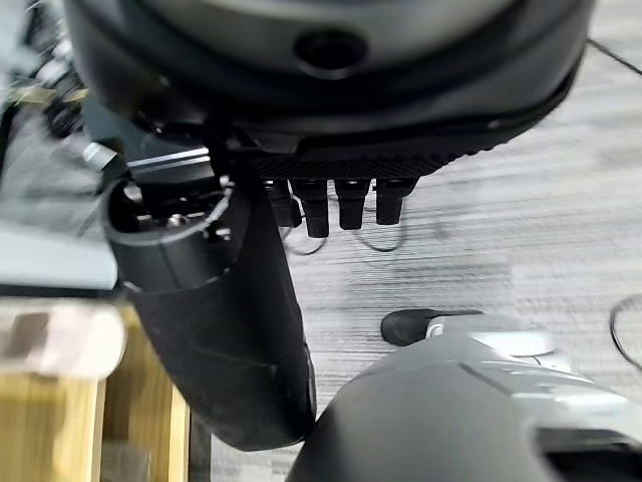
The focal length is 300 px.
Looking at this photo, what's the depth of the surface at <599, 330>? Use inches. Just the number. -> 19.4
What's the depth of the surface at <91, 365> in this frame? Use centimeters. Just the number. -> 37.7
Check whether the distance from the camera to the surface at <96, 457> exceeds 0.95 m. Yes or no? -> no
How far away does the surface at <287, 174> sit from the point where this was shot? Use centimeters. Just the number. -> 7.1
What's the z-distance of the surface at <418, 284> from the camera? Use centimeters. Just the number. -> 57.5
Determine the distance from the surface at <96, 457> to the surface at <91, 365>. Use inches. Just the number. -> 5.2
